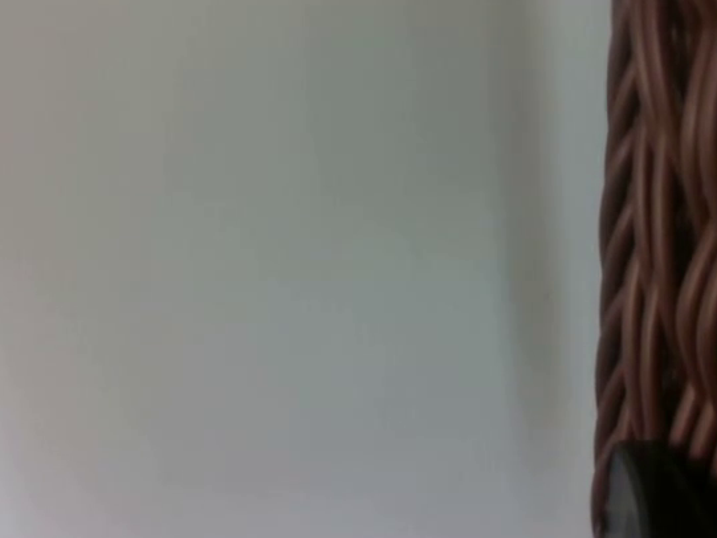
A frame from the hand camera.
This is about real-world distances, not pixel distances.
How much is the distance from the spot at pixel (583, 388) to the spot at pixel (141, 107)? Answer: Straight line: 22 centimeters.
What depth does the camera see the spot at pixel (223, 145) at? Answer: Approximately 30 centimeters.
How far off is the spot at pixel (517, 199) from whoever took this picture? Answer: Its depth is about 34 centimeters.
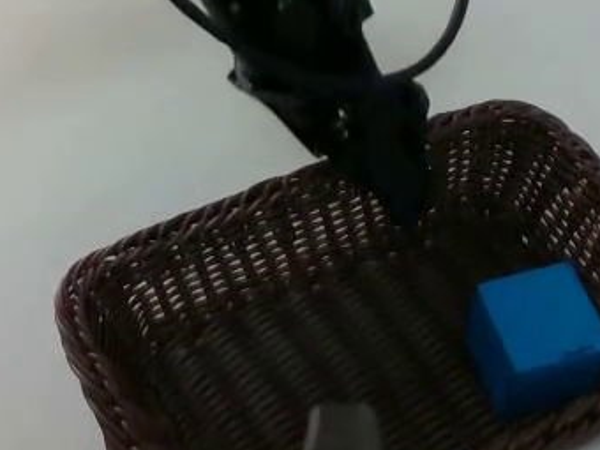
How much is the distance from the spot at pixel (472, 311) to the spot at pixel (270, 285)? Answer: Straight line: 11 centimeters.
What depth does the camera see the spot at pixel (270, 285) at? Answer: Approximately 59 centimeters.
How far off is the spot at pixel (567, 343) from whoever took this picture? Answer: Its depth is about 51 centimeters.
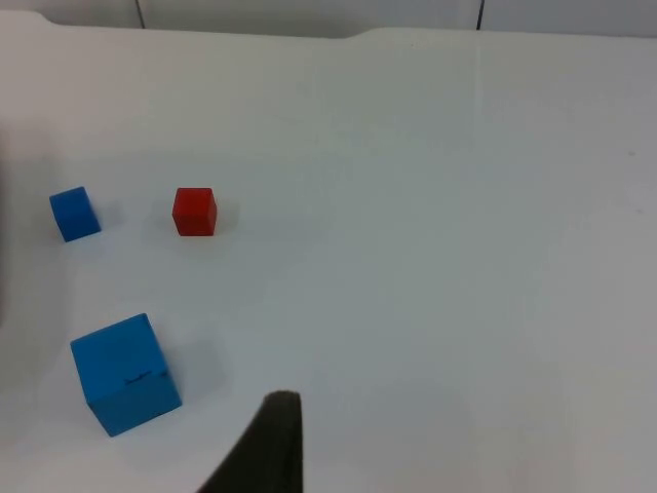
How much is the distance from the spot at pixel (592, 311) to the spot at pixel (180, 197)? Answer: Straight line: 33 centimeters.
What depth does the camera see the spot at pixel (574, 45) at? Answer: Approximately 70 centimeters.
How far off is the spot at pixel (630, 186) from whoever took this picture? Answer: Its depth is about 55 centimeters.
